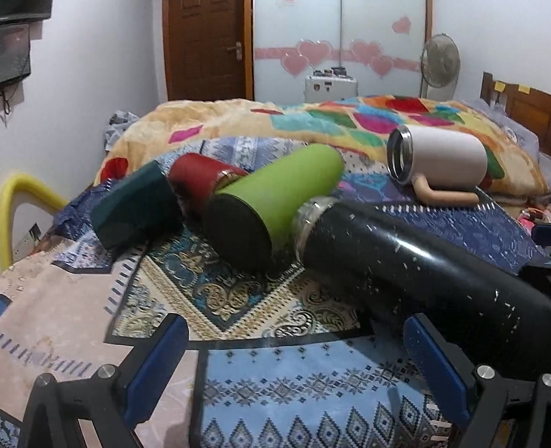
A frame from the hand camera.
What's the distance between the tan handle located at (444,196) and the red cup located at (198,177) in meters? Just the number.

0.281

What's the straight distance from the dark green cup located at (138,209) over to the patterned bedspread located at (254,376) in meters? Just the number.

0.180

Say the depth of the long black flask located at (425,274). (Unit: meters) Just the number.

0.113

